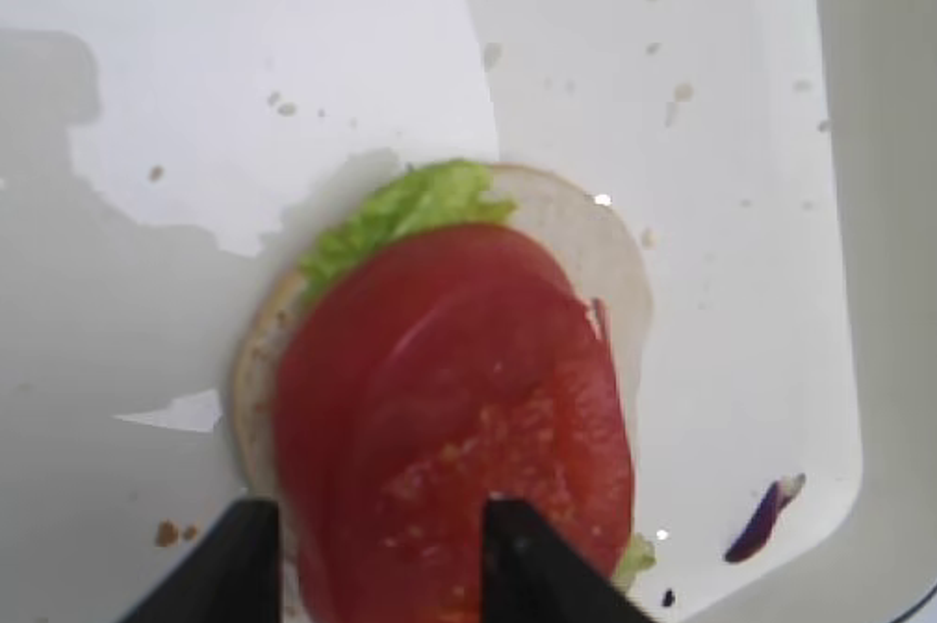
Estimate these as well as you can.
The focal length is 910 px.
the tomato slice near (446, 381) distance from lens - 5.8 inches.
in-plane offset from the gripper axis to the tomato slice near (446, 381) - Right by 0.4 inches; up by 0.5 inches.
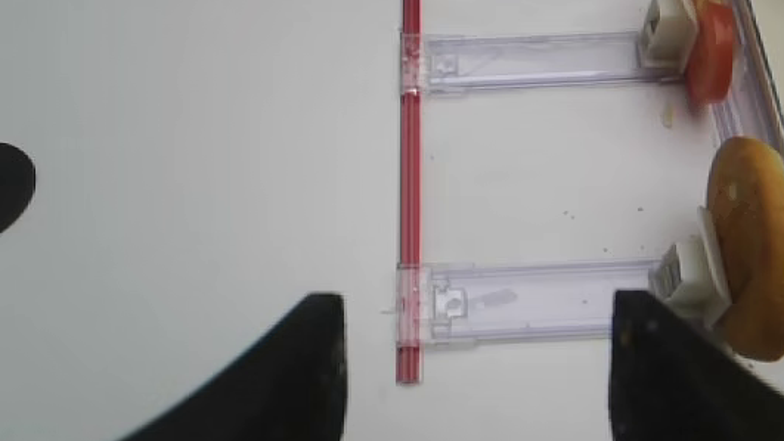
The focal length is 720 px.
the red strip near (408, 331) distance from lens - 13.1 inches.
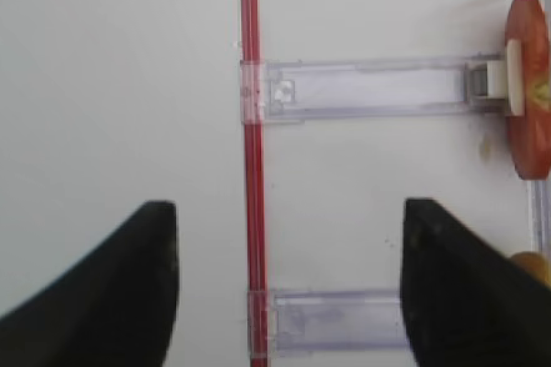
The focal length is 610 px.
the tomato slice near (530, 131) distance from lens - 12.0 inches.
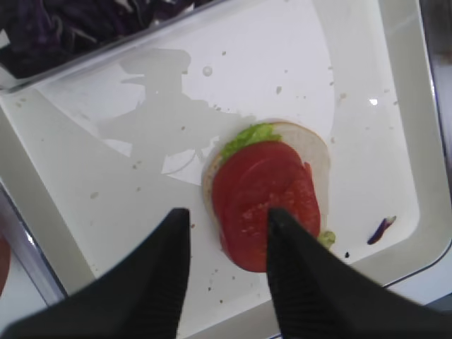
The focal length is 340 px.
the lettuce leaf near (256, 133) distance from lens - 8.2 inches.
